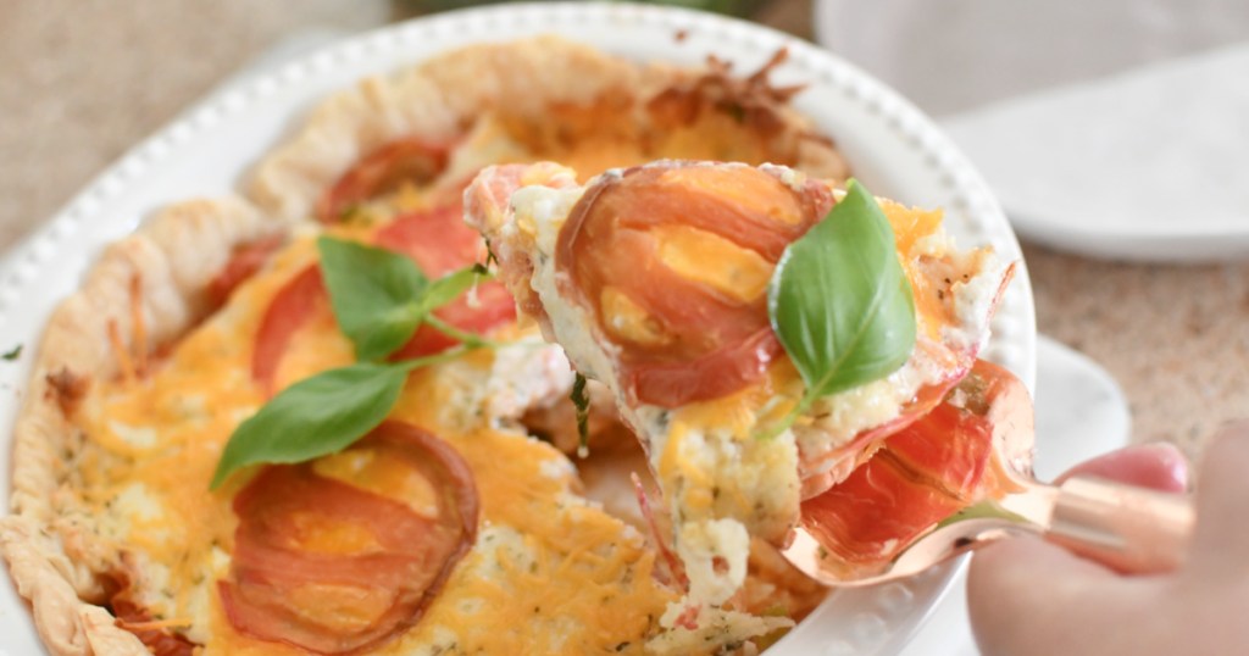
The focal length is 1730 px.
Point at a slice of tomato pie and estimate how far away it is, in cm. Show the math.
Pixel: (719, 334)
Opposite edges: (471, 188), (894, 432)
Apparent span = √((894 - 471)² + (432 - 188)²) = 488 px
Physical span ≈ 11.1 cm
Distance = focal length × physical span / apparent span = 1730 × 11.1 / 488 = 39.4 cm
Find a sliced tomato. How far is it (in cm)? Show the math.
Pixel: (671, 298)
Opposite edges: (659, 405), (704, 167)
Apparent span = √((704 - 659)² + (405 - 167)²) = 242 px
Physical span ≈ 5.5 cm
Distance = focal length × physical span / apparent span = 1730 × 5.5 / 242 = 39.3 cm
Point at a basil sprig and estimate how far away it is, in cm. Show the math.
Pixel: (362, 385)
Opposite edges: (215, 488), (475, 265)
Apparent span = √((475 - 215)² + (488 - 265)²) = 343 px
Physical span ≈ 9.8 cm
Distance = focal length × physical span / apparent span = 1730 × 9.8 / 343 = 49.4 cm
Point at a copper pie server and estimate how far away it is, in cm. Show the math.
Pixel: (1022, 505)
Opposite edges: (793, 532), (1187, 498)
Apparent span = √((1187 - 793)² + (532 - 498)²) = 395 px
Physical span ≈ 9.1 cm
Distance = focal length × physical span / apparent span = 1730 × 9.1 / 395 = 39.9 cm
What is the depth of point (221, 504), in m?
0.499
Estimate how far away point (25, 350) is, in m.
0.530
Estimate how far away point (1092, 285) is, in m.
0.625
